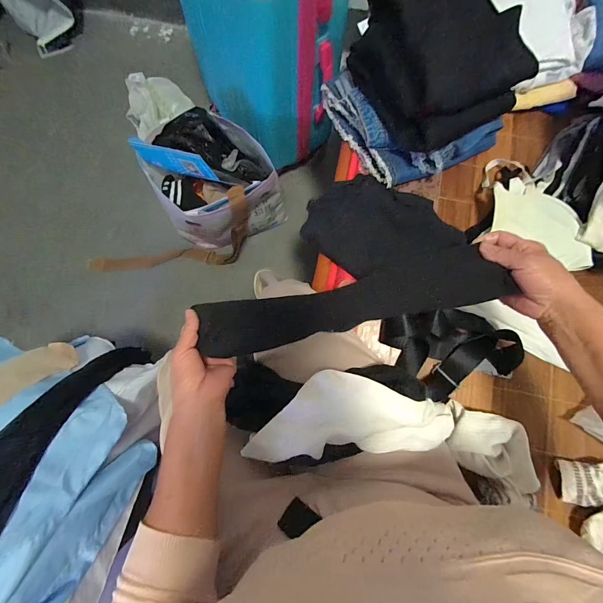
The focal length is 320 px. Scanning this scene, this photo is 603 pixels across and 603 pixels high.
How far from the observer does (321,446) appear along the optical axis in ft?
1.195

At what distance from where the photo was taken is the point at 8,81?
1.140m

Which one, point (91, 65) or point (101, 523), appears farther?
point (91, 65)

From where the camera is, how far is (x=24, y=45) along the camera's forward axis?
44.64 inches

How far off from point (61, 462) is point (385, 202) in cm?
63.1

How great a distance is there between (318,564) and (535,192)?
590mm

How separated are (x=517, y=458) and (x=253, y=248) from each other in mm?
851

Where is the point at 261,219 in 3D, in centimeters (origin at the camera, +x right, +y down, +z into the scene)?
(-12.6, -25.6, 96.3)

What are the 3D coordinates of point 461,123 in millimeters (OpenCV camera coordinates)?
(254, -285, 493)

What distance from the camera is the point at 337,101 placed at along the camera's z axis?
0.598m

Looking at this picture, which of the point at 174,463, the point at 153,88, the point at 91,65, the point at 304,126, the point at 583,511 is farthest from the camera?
the point at 91,65

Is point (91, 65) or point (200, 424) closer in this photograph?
point (200, 424)

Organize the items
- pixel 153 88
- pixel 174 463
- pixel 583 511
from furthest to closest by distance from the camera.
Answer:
pixel 153 88
pixel 583 511
pixel 174 463

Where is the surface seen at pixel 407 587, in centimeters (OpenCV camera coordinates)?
(6.8, 18.3, 21.3)

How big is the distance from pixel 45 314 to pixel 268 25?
107.7 cm

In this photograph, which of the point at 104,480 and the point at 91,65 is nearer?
the point at 104,480

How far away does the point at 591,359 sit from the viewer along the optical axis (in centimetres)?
31.7

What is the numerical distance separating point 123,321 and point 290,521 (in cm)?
92.3

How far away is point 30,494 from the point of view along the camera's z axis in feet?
1.320

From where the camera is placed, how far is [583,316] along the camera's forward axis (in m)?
0.321

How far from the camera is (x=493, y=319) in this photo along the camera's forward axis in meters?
0.521

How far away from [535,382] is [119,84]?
1.729 metres

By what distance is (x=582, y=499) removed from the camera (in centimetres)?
46.6
